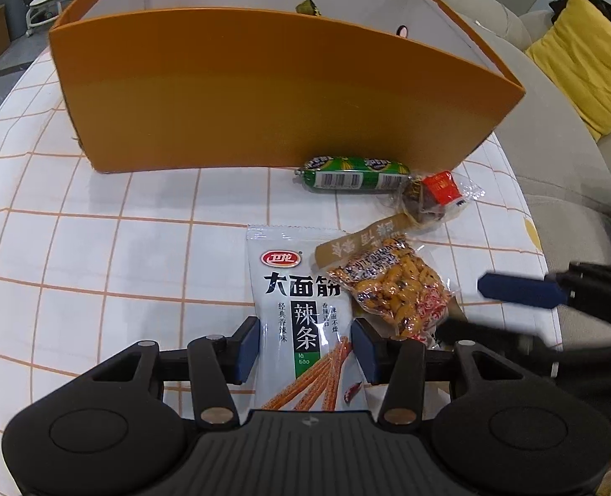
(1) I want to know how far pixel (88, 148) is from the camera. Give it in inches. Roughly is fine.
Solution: 6 in
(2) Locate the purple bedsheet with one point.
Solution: I don't see any purple bedsheet in this image.
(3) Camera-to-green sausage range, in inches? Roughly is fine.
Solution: 8 in
